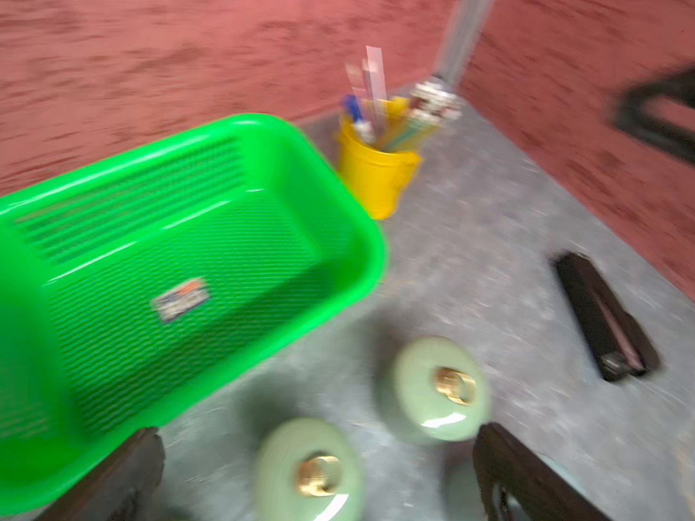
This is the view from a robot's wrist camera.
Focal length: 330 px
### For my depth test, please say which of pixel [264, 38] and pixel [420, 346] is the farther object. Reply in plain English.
My answer is pixel [264, 38].

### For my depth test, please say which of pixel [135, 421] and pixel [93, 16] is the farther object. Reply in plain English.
My answer is pixel [93, 16].

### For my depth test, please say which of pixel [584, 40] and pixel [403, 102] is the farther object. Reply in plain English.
My answer is pixel [584, 40].

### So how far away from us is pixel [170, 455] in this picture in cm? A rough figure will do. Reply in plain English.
I'd say 29 centimeters.

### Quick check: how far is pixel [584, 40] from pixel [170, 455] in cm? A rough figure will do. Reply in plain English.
Just about 74 centimeters.

